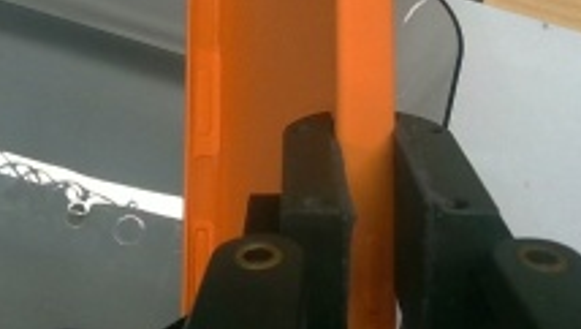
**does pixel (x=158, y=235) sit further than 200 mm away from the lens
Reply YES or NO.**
YES

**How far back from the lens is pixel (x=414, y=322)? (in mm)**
approximately 80 mm

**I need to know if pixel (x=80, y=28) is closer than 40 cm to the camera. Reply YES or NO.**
YES

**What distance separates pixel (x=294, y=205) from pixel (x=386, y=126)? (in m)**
approximately 0.026 m

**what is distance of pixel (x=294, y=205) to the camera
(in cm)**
approximately 7.7 cm

